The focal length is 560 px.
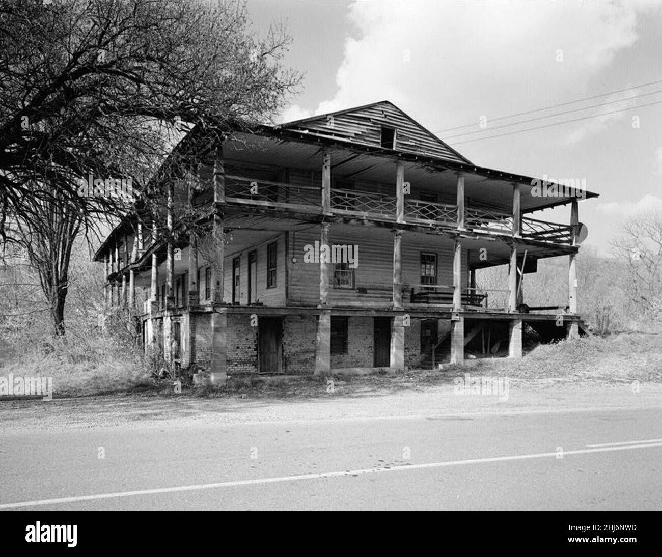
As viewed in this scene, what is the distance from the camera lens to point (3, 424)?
1009 centimetres

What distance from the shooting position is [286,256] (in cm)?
2169

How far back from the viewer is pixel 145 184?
13070mm

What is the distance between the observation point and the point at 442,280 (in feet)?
85.1

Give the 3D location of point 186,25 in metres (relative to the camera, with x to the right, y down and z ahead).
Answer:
(-3.14, -5.49, 12.27)

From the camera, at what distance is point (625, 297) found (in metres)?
56.0

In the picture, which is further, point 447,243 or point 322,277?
point 447,243

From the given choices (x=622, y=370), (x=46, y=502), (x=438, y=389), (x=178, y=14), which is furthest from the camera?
(x=622, y=370)

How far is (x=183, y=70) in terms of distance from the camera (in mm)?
12711

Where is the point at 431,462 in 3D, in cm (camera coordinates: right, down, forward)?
(123, 226, 696)

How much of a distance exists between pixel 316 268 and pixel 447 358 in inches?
279

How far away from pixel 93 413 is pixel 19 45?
7346 mm

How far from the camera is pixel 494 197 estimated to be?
2758 centimetres

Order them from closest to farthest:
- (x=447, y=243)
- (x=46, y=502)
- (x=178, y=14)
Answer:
(x=46, y=502) → (x=178, y=14) → (x=447, y=243)

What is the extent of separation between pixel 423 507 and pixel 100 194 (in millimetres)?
10559

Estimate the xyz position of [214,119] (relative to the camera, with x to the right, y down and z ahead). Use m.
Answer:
(-2.77, -3.76, 13.41)

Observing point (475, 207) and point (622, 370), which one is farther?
point (475, 207)

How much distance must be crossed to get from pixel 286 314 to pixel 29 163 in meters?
9.37

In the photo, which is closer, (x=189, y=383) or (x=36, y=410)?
(x=36, y=410)

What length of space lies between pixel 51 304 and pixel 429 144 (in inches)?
762

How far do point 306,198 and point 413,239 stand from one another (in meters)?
5.64

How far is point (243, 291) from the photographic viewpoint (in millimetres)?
25516

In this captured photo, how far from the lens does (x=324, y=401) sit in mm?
13977
